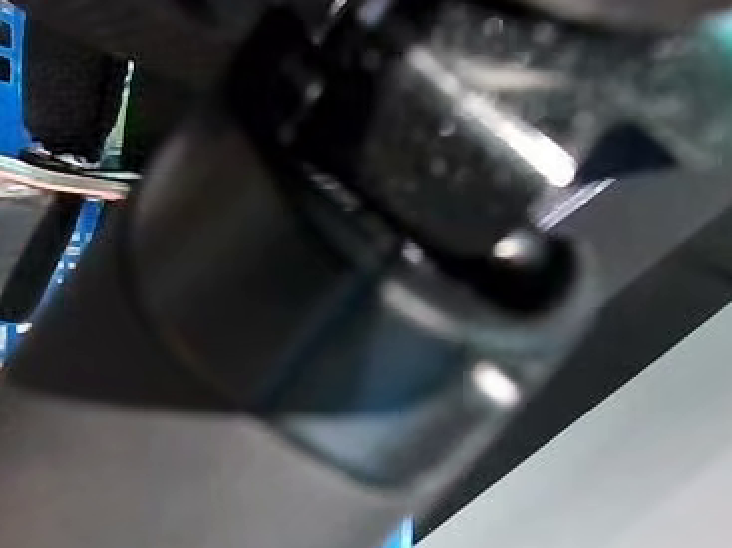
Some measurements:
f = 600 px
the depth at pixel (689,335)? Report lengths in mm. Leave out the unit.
734

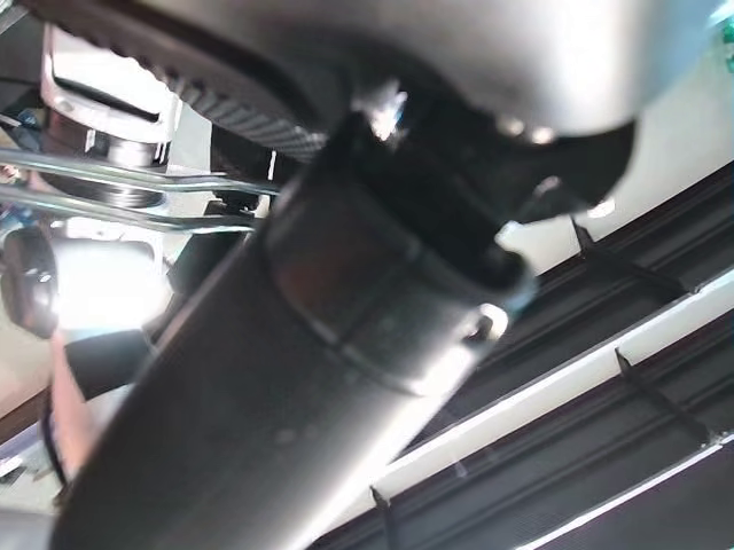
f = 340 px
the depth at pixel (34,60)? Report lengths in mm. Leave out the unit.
400

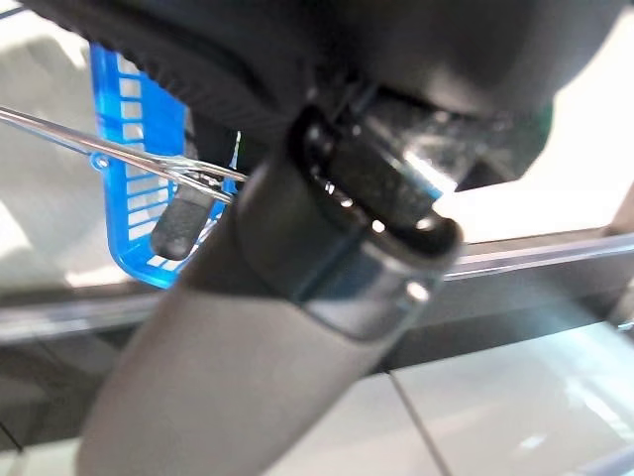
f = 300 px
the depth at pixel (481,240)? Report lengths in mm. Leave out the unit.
705

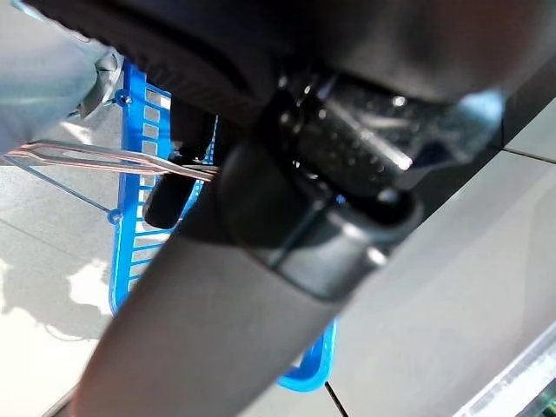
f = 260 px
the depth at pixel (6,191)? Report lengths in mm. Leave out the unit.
400

